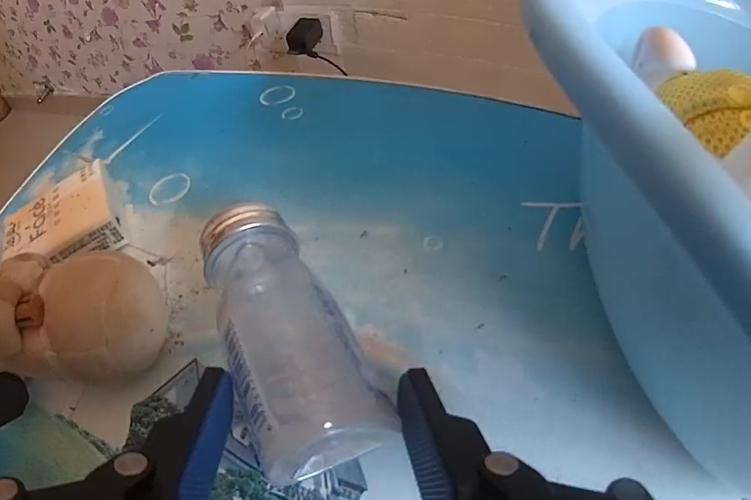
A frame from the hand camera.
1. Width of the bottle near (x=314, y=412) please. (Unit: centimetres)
3.4 centimetres
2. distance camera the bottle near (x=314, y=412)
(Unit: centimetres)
10.2 centimetres
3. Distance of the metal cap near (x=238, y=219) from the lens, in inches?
5.5 inches
